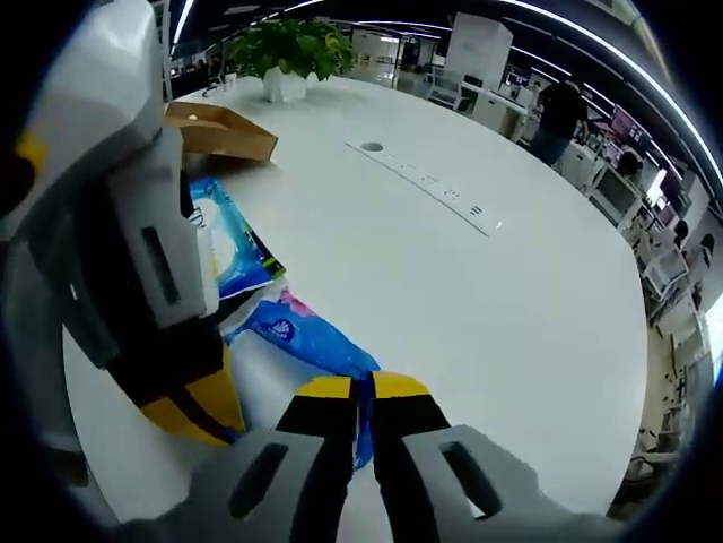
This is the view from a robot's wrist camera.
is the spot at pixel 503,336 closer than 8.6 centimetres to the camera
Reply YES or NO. NO
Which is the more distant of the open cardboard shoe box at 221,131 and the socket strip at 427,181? The socket strip
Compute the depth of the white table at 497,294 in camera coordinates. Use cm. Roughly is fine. 22 centimetres
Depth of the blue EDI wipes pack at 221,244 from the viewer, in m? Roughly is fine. 0.18 metres
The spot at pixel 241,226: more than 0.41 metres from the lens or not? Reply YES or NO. NO
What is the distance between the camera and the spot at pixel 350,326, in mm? 185 millimetres
